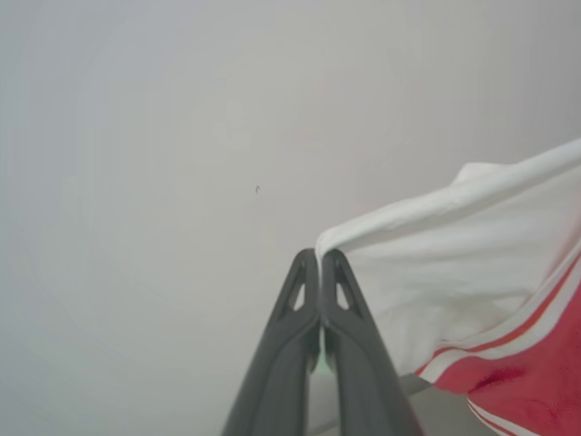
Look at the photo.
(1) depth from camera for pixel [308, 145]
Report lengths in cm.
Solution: 41.9 centimeters
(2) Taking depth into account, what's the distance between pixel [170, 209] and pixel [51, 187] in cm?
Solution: 12.1 centimeters
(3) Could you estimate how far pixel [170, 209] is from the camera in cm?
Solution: 43.5 centimeters
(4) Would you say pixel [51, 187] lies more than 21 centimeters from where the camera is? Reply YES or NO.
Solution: YES
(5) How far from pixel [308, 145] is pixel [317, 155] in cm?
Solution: 1.6 centimeters
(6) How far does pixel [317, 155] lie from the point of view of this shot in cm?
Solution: 42.4 centimeters
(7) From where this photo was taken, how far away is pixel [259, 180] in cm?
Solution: 43.2 centimeters
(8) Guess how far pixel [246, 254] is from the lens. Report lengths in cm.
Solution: 46.3 centimeters
